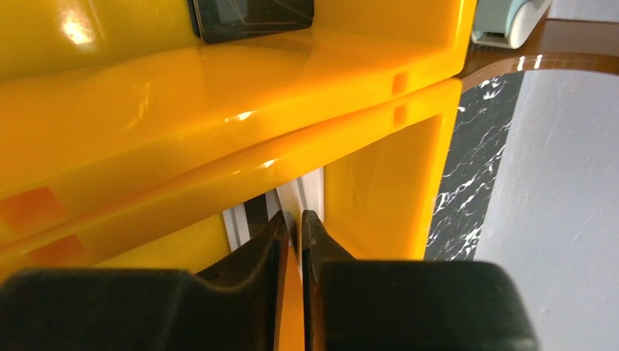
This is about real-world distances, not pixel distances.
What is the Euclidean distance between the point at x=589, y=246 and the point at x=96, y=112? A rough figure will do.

About 52 centimeters.

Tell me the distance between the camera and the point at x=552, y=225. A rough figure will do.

It's 42 centimeters away.

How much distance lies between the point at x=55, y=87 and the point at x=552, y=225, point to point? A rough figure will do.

Roughly 52 centimeters.

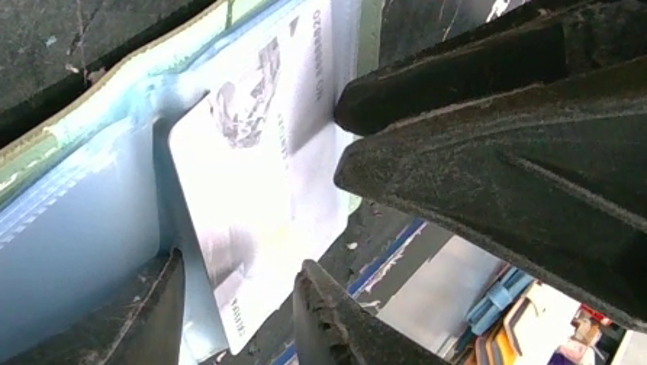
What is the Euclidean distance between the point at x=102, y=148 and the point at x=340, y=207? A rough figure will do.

About 10 centimeters.

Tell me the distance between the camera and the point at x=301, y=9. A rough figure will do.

It's 14 centimeters away.

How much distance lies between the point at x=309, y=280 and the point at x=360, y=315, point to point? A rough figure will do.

Roughly 2 centimeters.

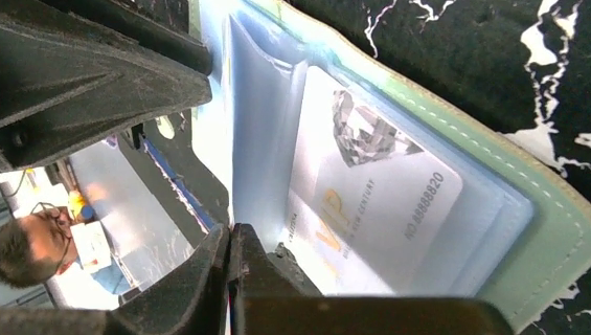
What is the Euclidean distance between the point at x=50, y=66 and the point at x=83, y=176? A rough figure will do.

About 59 centimeters.

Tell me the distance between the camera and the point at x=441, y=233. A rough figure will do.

It's 12 centimeters away.

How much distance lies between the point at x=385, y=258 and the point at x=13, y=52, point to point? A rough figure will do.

Roughly 13 centimeters.

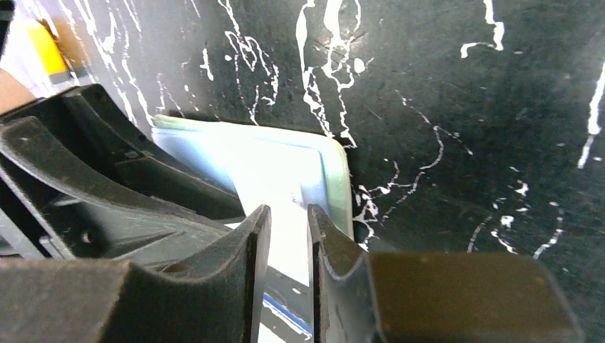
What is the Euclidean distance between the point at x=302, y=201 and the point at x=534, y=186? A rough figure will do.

About 10 centimeters.

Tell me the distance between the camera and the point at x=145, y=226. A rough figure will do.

It's 16 centimeters away.

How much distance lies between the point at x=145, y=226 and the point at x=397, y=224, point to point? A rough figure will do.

Roughly 13 centimeters.

